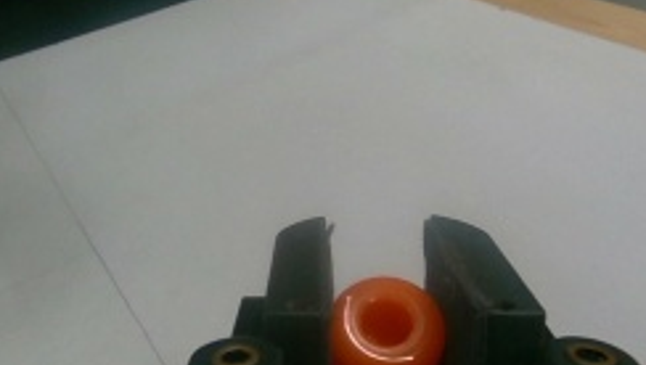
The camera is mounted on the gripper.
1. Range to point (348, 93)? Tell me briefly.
About 316 mm from the camera.
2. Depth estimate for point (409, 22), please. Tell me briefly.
It's about 387 mm away.
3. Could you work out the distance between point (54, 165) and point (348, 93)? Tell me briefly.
approx 155 mm
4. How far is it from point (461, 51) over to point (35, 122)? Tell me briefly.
Close to 247 mm.
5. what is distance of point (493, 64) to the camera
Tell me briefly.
Somewhere near 327 mm.
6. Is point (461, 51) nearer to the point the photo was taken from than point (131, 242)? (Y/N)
N
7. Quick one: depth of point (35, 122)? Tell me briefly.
I'd say 326 mm.
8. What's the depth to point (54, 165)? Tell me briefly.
It's 289 mm away.
